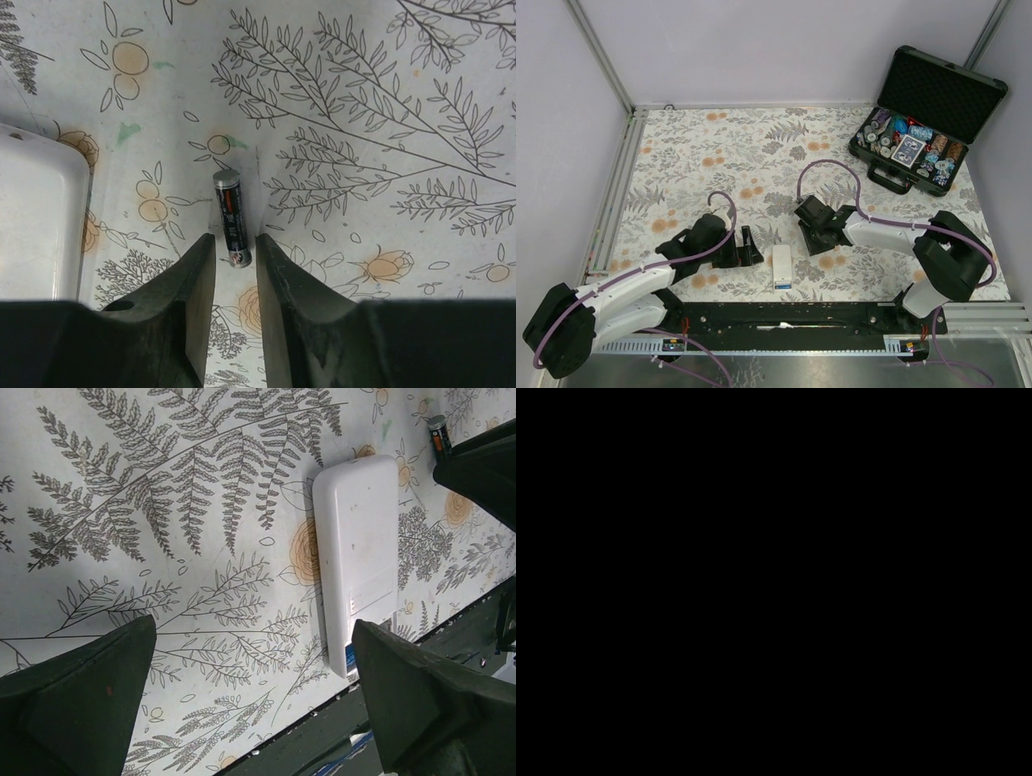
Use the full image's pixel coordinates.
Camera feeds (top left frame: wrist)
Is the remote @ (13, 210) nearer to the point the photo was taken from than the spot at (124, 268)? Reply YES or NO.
YES.

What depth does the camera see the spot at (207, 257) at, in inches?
About 4.6 inches.

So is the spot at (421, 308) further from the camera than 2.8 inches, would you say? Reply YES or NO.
NO.

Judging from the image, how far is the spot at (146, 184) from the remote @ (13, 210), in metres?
About 0.051 metres.

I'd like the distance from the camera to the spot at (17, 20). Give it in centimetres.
About 11.4 centimetres.

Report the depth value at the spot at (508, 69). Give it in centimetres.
About 11.8 centimetres.

